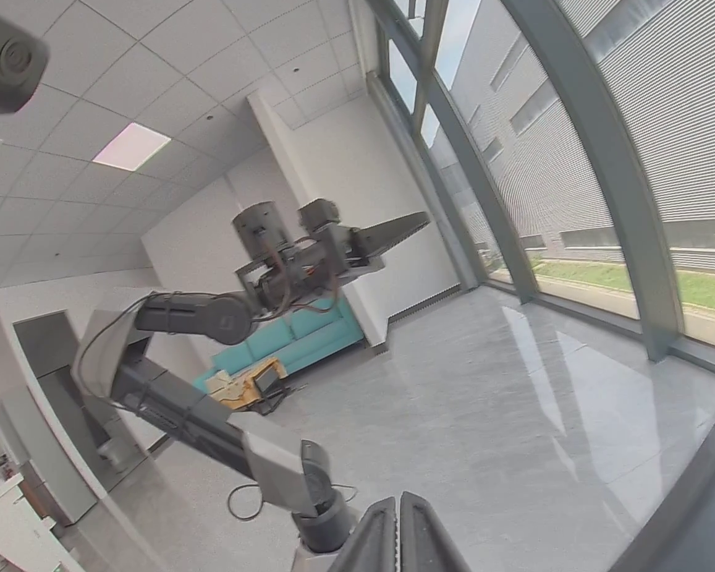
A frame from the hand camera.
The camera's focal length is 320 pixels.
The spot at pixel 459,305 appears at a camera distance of 3.5 metres.
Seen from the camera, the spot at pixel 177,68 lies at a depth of 2.3 metres.
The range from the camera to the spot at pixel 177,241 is 4.6 metres.
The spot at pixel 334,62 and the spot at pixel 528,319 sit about 3.3 metres from each other.
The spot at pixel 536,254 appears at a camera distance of 2.1 metres.
